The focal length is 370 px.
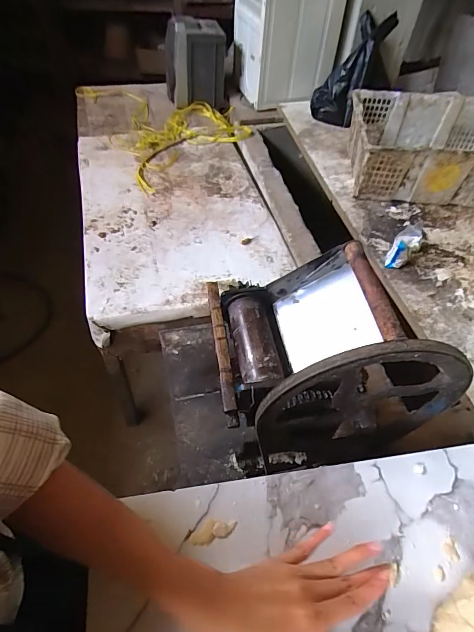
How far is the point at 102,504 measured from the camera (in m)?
0.310

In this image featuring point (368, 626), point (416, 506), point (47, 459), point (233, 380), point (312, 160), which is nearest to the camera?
point (47, 459)

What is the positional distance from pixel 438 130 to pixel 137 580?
144.8 centimetres

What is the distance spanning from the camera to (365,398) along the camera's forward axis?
1.486 feet

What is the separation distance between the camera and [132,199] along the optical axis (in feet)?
3.867

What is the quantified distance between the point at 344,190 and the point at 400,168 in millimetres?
163

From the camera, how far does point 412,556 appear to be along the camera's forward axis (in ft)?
1.191

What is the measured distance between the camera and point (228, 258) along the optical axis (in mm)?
1019

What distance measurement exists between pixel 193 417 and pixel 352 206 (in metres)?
0.798

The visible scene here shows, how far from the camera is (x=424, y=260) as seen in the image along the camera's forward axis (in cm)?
99.5

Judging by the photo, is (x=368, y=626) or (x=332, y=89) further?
(x=332, y=89)

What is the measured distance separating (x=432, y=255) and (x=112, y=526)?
38.99 inches

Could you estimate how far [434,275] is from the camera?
96.0cm

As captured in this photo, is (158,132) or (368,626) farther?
(158,132)

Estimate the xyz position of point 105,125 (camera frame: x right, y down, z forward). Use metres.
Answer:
(-0.499, -0.708, 1.457)

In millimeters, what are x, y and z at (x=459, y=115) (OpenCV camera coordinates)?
(700, -628, 1281)

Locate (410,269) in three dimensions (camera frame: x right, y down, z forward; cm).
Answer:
(43.0, -11.1, 96.9)

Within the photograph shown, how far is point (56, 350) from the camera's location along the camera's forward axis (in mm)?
1510

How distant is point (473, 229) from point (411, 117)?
43.5 centimetres

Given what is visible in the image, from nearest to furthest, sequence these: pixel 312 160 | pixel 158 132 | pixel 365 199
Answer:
pixel 365 199 < pixel 312 160 < pixel 158 132

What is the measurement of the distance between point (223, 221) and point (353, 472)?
2.819 feet

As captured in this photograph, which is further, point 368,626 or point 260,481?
point 260,481

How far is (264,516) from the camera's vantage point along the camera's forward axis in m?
0.381
